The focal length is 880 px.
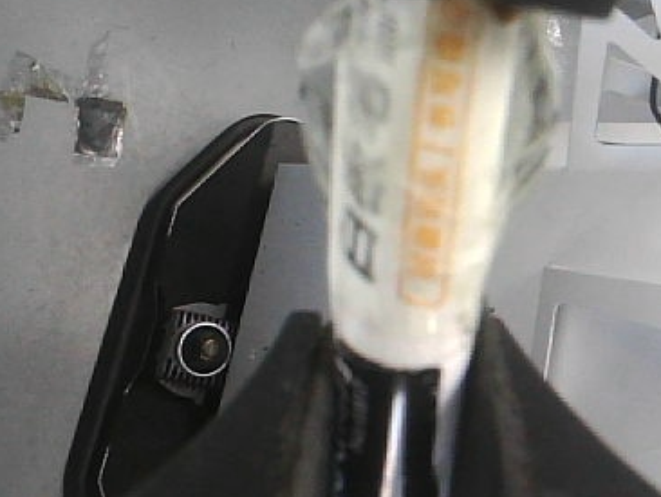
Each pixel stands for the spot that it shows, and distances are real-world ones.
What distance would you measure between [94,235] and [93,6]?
250 millimetres

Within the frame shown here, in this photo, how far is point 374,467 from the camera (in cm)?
10.5

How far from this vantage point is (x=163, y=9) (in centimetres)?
100.1

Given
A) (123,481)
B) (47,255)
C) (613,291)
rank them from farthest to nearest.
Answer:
(47,255) > (123,481) > (613,291)

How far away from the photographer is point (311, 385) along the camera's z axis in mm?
98

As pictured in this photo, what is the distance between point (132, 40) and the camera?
0.987m

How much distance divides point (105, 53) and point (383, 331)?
0.942 metres

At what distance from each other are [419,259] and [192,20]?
973 mm

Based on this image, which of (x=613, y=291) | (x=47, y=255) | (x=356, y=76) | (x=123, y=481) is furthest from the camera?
(x=47, y=255)

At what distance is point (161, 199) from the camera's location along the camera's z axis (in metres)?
0.965

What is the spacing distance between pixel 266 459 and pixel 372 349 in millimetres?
21

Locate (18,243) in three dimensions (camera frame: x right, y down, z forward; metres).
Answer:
(-0.317, -0.007, 0.939)

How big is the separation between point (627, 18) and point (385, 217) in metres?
0.398

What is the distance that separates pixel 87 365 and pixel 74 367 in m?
0.012

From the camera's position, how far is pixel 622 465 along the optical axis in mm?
83

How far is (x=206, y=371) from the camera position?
0.836 metres

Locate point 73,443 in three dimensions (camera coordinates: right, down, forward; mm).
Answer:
(-256, 193, 935)

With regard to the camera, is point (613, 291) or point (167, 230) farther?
point (167, 230)

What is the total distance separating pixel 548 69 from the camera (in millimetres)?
89

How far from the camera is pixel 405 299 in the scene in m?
0.093

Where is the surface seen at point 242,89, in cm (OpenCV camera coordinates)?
(-10.2, -18.5, 102.9)

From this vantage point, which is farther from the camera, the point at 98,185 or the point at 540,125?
the point at 98,185
